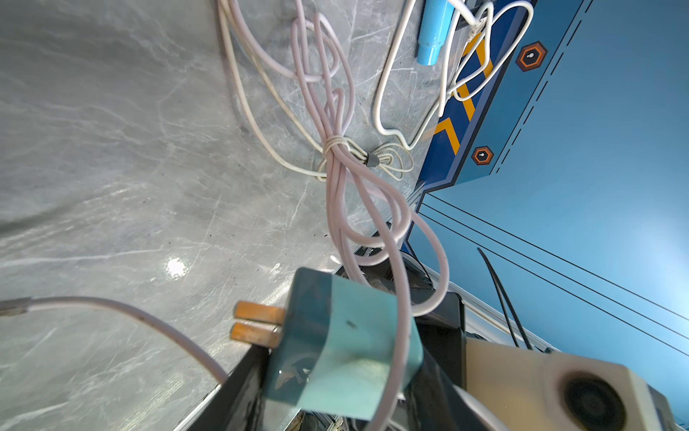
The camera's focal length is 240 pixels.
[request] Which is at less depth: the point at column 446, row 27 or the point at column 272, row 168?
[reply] point at column 272, row 168
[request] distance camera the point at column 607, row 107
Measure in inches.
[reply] 17.2
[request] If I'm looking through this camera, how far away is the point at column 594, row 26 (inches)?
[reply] 16.0
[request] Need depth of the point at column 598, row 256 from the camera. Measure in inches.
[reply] 21.3
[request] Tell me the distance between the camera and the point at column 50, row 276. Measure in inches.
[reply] 4.7
